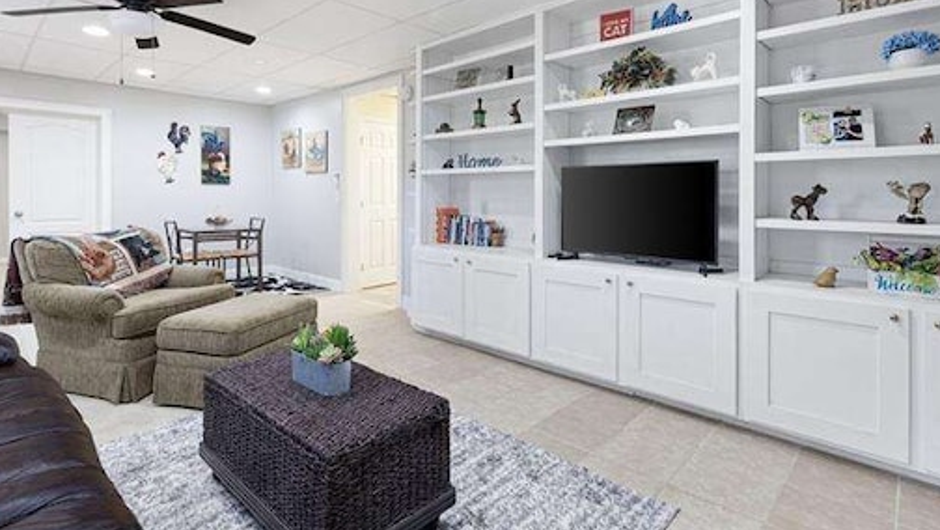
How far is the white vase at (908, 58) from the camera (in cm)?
224.6
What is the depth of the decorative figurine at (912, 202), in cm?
228.1
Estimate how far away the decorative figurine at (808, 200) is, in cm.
257.0
